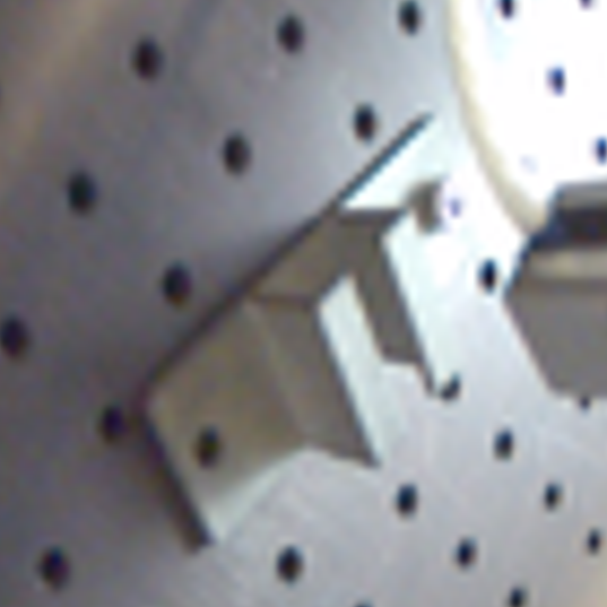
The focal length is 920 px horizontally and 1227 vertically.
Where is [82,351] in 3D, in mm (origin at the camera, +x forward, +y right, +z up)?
(171, -42, -7)

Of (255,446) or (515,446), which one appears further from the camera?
(515,446)

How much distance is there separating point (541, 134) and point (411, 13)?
48 millimetres

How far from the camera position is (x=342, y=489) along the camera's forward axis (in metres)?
0.207

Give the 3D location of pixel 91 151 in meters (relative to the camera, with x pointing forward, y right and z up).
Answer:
(0.170, -0.041, 0.022)

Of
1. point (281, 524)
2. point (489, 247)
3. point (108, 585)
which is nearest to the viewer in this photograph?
point (108, 585)

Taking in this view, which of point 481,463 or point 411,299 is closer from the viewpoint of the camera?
point 411,299

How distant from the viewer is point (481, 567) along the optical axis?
23.4cm

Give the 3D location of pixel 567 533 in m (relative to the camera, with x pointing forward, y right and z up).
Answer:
(0.254, 0.076, -0.050)

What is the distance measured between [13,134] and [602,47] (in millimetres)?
173

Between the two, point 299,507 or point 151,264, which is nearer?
point 151,264

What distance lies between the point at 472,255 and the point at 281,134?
61 millimetres

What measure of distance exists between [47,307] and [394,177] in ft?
0.271

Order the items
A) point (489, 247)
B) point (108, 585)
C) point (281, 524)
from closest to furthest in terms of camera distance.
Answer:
1. point (108, 585)
2. point (281, 524)
3. point (489, 247)

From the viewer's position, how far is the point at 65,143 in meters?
0.167

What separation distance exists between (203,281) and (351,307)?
0.032m

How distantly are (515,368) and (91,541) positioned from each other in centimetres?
11.9

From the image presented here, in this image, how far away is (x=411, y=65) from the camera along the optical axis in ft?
0.702

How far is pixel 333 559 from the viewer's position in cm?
20.6

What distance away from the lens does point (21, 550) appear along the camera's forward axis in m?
0.165

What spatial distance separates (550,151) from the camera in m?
0.243

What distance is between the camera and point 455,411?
22.6cm

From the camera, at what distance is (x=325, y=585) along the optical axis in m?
0.205
